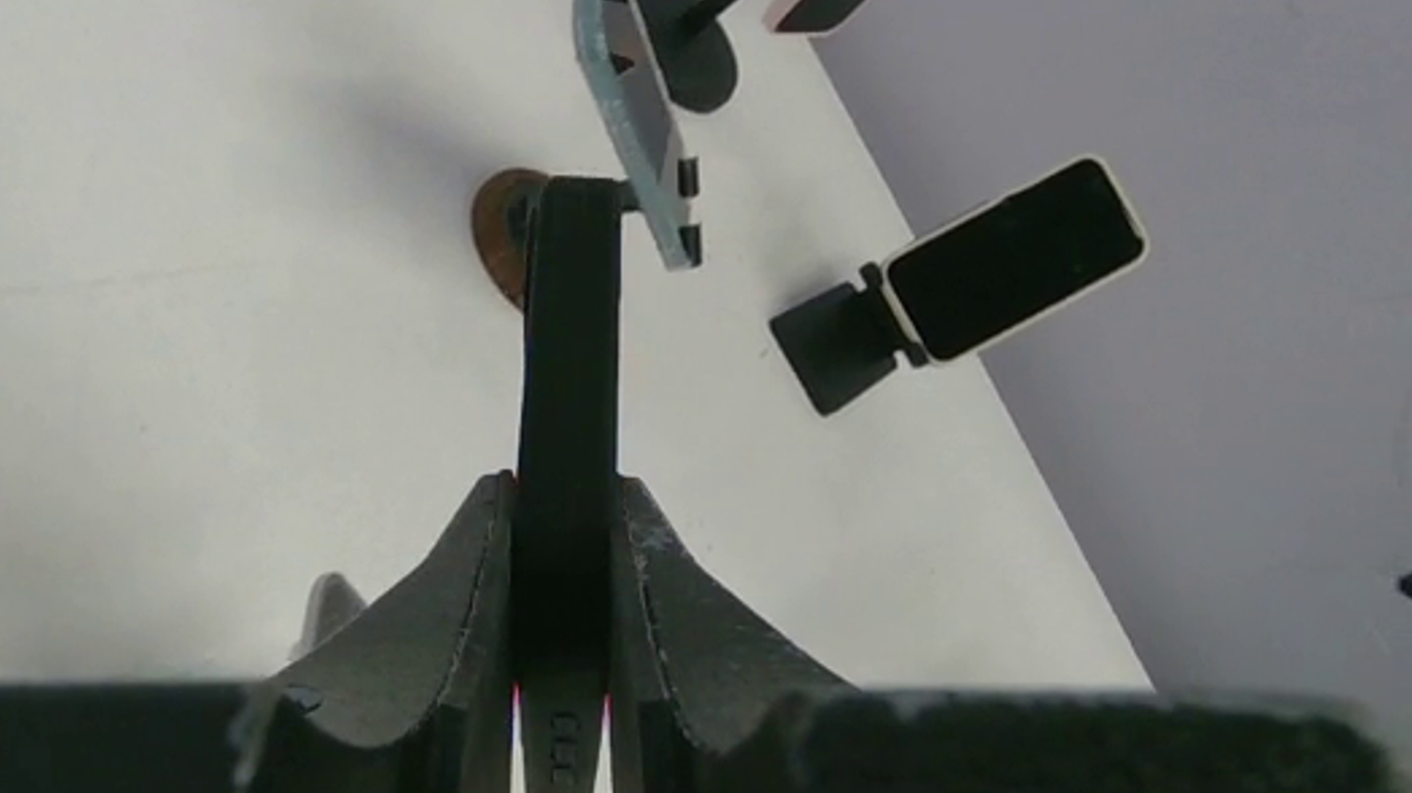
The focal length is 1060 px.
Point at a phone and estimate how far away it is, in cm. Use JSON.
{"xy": [1029, 252], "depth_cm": 62.5}
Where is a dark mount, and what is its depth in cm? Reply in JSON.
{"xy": [697, 63], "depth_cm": 71.3}
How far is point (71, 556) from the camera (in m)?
0.333
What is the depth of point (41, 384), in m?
0.350
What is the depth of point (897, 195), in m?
0.919
